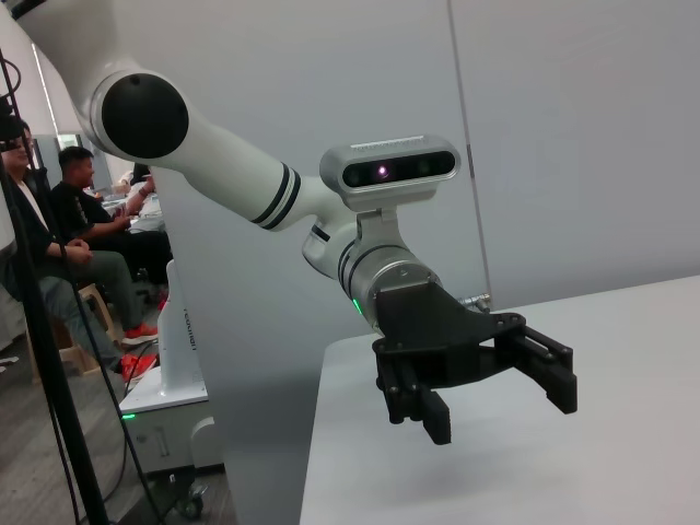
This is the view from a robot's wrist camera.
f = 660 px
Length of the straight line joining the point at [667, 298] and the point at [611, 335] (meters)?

approx. 0.127 metres

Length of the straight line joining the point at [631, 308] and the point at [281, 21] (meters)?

approx. 0.538 metres

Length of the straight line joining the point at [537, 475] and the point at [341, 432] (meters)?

approx. 0.194 metres

